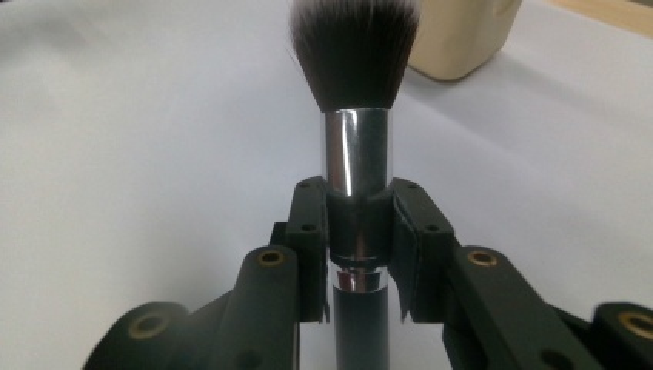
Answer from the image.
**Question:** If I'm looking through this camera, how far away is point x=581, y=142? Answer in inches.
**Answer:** roughly 8.5 inches

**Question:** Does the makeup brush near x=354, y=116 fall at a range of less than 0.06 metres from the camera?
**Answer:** no

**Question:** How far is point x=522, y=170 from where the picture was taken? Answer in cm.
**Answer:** roughly 20.8 centimetres

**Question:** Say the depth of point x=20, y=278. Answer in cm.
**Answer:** roughly 18.8 centimetres

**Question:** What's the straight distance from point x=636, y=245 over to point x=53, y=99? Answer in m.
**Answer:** roughly 0.426 metres

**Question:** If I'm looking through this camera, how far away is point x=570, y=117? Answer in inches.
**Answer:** roughly 9.1 inches

